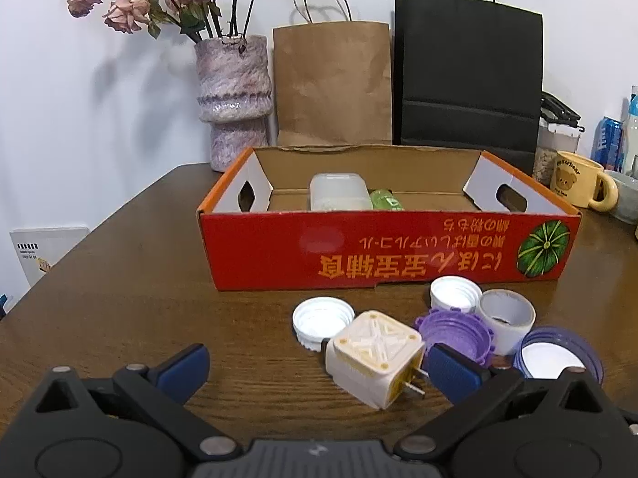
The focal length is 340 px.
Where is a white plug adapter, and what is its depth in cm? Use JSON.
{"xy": [374, 358], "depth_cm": 17.2}
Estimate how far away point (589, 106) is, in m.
0.534
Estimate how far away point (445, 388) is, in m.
0.119
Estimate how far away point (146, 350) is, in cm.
21.8
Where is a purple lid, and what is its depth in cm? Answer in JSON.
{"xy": [455, 334], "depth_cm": 20.8}
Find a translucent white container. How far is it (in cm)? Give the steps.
Location: (339, 191)
Edges: (309, 192), (368, 192)
Size in pixels = 368 - 309 = 59 px
Physical size ≈ 6.5 cm
Distance from the camera = focal length * physical size / size in pixels = 340 * 6.5 / 59 = 37.5 cm
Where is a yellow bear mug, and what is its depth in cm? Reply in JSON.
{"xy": [581, 181], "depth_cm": 44.1}
